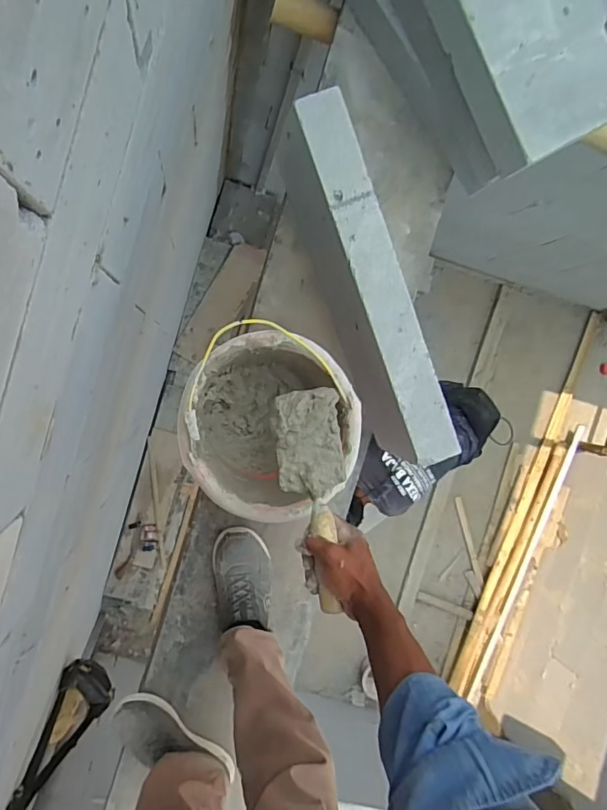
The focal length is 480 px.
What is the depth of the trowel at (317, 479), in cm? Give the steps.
Edge pixels: (305, 390), (325, 613)
Actual size ~ 30.1 cm
Apparent size = sqrt((325 - 305)**2 + (613 - 390)**2) = 224 px
Distance from the camera = focal length * actual size / apparent size = 480 * 30.1 / 224 = 64.5 cm
